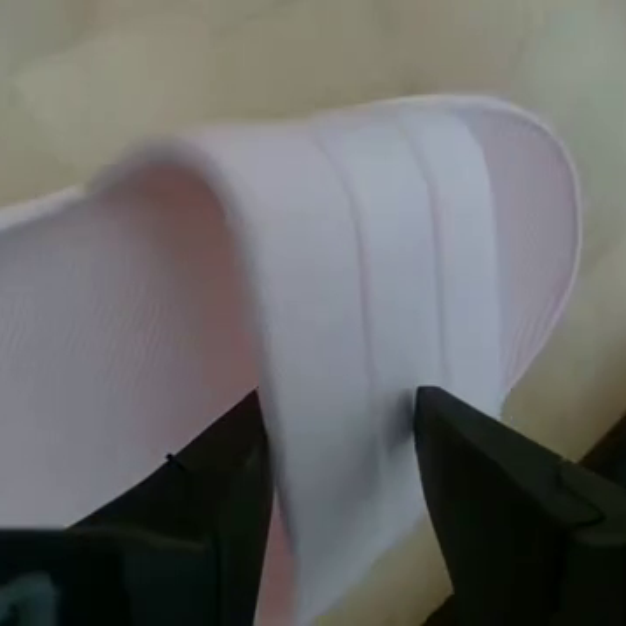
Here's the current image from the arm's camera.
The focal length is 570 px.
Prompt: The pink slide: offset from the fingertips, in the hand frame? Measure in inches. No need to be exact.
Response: Left 0 inches, up 1 inch, forward 0 inches

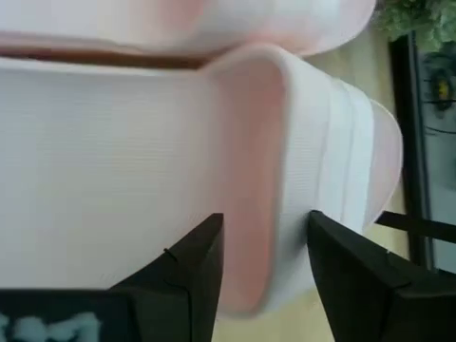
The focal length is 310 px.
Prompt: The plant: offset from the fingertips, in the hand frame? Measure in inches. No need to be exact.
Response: Right 5 inches, up 3 inches, forward 4 inches

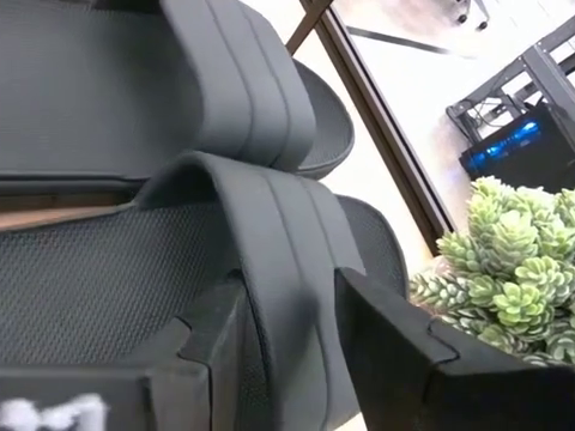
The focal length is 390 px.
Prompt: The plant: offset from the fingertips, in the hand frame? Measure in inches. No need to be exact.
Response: Right 4 inches, down 1 inch, forward 2 inches

